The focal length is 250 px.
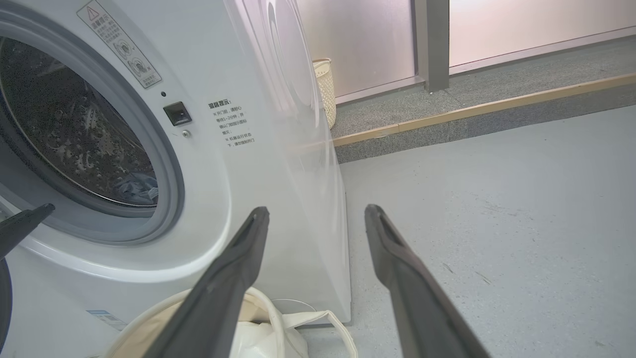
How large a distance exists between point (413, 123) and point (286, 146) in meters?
0.767

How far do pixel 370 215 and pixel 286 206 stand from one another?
206 mm

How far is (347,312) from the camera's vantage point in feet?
1.493

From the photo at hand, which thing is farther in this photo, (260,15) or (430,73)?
(430,73)

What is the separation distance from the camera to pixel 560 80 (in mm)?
840

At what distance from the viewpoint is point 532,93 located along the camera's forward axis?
32.23 inches

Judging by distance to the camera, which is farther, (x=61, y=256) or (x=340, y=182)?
(x=340, y=182)

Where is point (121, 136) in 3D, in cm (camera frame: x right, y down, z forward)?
(-51.2, -11.1, 63.9)

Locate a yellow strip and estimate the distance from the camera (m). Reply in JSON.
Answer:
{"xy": [472, 114], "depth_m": 0.870}

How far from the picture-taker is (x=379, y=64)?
44.10 inches

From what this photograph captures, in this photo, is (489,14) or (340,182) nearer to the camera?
(340,182)

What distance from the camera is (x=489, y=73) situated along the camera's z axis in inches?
41.18

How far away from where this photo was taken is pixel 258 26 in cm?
24.2

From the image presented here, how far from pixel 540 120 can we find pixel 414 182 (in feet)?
1.741

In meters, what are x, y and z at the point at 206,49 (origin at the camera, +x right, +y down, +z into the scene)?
(-0.091, -0.107, 0.203)

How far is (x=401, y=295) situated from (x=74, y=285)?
661 millimetres

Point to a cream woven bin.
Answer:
[325, 89]

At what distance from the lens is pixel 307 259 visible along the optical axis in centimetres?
36.1

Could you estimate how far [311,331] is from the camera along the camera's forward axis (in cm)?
50.3
